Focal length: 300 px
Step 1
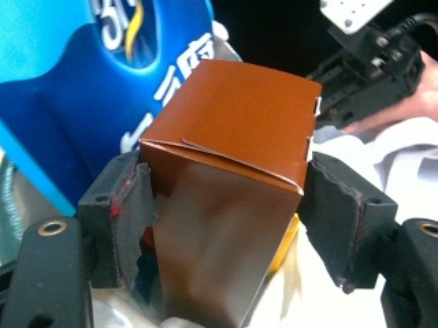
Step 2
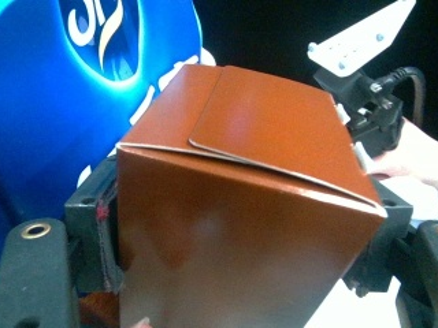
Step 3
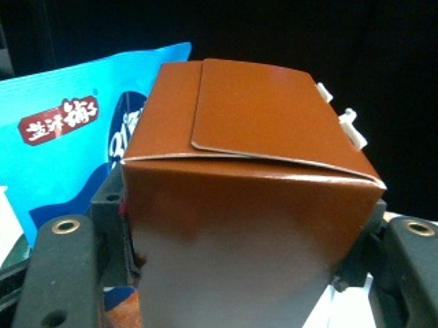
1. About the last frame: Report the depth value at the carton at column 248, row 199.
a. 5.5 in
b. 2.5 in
b. 2.5 in
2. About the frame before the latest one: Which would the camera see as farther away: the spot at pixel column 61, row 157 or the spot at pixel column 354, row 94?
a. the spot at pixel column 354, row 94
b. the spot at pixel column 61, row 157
a. the spot at pixel column 354, row 94
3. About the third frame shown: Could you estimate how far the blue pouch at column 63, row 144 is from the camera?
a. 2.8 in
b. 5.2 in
b. 5.2 in
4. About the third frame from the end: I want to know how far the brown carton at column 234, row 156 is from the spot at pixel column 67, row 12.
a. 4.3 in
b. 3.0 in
b. 3.0 in
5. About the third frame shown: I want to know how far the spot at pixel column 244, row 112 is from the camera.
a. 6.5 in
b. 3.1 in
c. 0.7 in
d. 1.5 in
b. 3.1 in
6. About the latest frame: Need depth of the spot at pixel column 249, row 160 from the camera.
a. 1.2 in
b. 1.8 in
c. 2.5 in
c. 2.5 in
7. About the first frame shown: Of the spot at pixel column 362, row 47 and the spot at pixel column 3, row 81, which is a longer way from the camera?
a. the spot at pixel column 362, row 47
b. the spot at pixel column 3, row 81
a. the spot at pixel column 362, row 47
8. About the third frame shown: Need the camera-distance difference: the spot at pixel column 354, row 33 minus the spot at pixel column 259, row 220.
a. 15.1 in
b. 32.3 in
b. 32.3 in
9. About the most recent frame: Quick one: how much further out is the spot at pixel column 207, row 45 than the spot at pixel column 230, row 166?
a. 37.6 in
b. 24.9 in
a. 37.6 in
